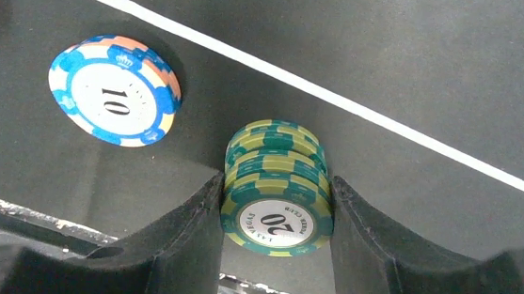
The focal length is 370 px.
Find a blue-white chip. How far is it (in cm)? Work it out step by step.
Pixel: (115, 87)
Endpoints: (53, 60), (173, 115)
Size in pixels = sqrt((173 - 53)^2 + (115 - 60)^2) = 132 px
True size: about 4.2 cm
Distance from the camera = focal length * true size / size in pixels = 370 * 4.2 / 132 = 11.8 cm
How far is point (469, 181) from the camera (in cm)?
15.0
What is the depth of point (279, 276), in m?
0.21
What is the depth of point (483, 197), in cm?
15.5
